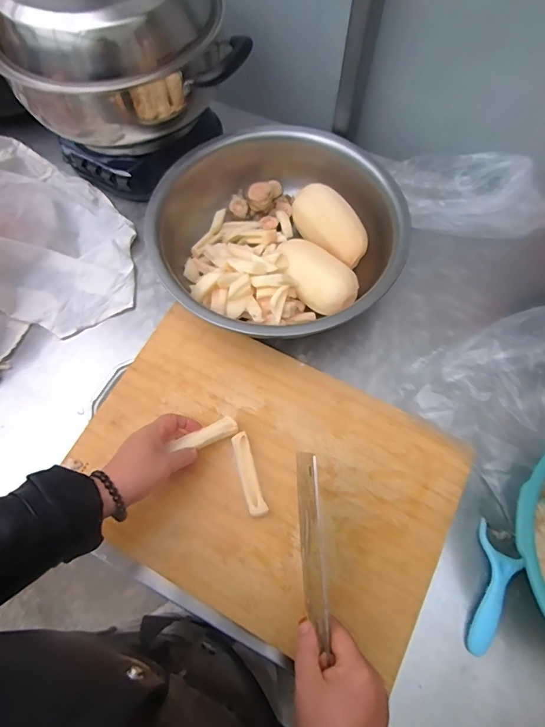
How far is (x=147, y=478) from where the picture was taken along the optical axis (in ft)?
1.475

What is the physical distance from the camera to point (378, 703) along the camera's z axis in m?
0.344

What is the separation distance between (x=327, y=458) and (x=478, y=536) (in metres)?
0.209

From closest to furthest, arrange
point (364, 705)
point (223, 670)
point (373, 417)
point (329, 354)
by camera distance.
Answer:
1. point (364, 705)
2. point (223, 670)
3. point (373, 417)
4. point (329, 354)

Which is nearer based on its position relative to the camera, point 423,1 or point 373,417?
point 373,417

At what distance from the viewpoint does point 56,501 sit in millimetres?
409

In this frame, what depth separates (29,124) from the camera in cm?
82.2

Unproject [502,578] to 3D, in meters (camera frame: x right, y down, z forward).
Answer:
(0.267, 0.250, 0.490)

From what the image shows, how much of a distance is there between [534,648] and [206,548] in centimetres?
39.9

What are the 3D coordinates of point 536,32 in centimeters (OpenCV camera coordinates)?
(39.3, -49.3, 62.7)

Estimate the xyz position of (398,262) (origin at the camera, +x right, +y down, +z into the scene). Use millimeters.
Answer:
(169, -135, 564)

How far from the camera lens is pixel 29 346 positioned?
2.131ft

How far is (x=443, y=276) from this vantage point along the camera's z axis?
0.696 meters

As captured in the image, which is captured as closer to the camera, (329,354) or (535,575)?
(535,575)

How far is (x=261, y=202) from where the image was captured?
69.3cm

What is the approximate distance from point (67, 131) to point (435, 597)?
0.843 m

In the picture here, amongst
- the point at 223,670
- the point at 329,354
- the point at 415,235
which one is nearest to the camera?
the point at 223,670

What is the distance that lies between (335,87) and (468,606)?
2.696ft

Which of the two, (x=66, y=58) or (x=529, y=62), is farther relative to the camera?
(x=529, y=62)

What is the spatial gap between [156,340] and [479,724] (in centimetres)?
60.0

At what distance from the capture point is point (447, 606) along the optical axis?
0.511m

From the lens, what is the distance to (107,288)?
2.221 ft

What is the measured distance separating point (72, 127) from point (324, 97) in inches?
17.18
